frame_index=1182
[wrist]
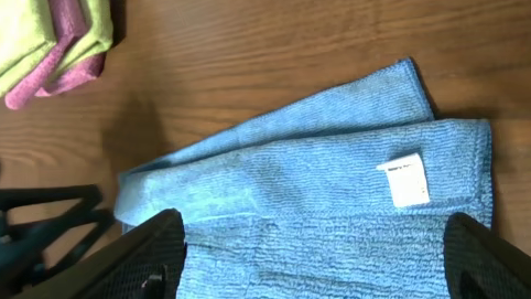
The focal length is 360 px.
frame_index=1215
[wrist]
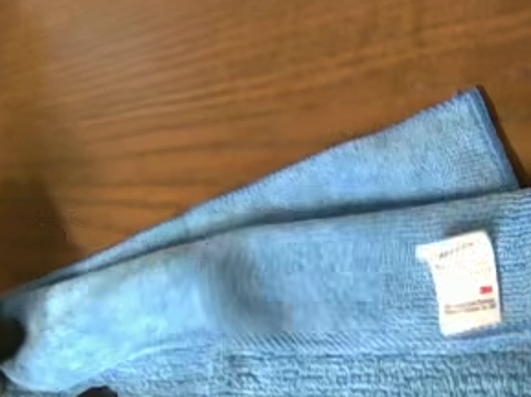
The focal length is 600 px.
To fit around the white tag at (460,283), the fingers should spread 21 mm.
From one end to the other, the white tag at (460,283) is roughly 31 mm.
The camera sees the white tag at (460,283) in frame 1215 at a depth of 199 mm.
